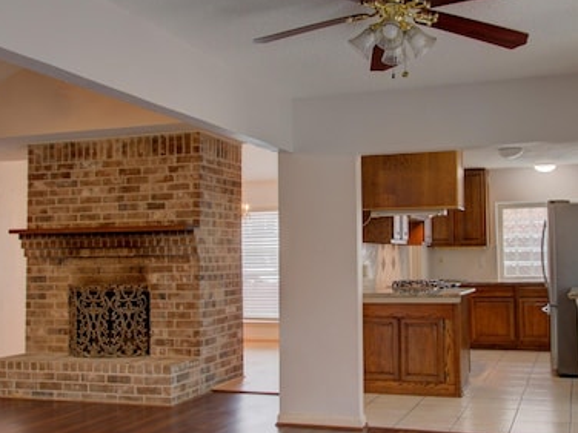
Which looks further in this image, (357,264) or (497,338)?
(497,338)

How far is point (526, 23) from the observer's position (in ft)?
11.5

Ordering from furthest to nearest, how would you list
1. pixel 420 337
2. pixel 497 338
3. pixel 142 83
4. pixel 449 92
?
pixel 497 338, pixel 420 337, pixel 449 92, pixel 142 83

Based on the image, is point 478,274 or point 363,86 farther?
point 478,274

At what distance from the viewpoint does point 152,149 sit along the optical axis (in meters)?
6.56

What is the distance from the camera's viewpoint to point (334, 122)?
5120mm

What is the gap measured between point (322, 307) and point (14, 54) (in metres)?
3.01

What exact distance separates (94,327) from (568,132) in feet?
15.0

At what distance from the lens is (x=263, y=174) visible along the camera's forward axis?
10106mm

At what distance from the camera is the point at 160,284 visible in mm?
6578

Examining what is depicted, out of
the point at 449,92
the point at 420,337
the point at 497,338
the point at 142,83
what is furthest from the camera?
the point at 497,338

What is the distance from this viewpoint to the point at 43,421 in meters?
5.48

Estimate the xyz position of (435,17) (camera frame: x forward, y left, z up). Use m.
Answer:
(2.92, -0.62, 0.84)

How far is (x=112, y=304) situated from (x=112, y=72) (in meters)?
3.91

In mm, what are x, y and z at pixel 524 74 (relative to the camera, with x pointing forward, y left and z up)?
(4479, -1528, 921)

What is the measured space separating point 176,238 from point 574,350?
397cm

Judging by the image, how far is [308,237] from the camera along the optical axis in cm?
515

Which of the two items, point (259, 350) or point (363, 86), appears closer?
point (363, 86)

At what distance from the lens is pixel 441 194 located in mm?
5946

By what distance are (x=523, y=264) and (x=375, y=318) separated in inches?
166

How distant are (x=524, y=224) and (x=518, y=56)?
19.3ft

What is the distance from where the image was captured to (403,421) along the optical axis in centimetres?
508

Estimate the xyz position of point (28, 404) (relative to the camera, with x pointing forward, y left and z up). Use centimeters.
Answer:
(618, 223, -161)
